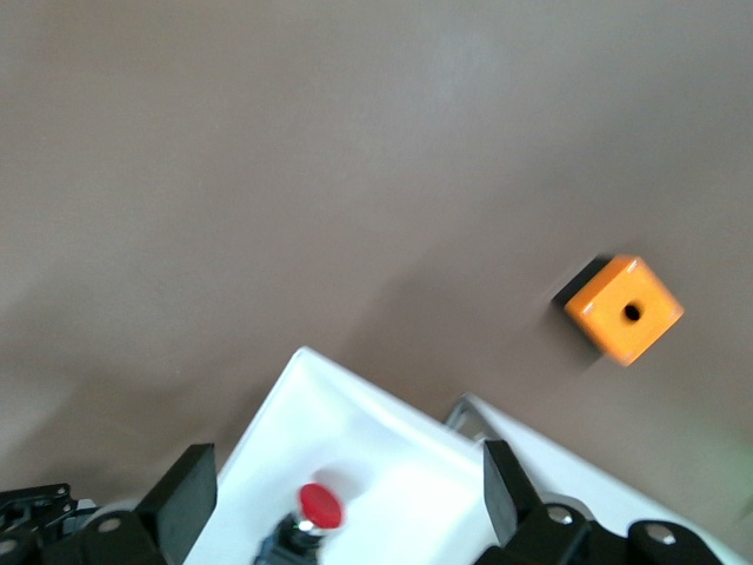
What is the depth value of the button @ (318, 507)?
A) 32.1 cm B) 46.4 cm
A
Set the gripper width for the button @ (318, 507): how wide is it?
A) 3.7 cm B) 1.0 cm C) 2.0 cm
A
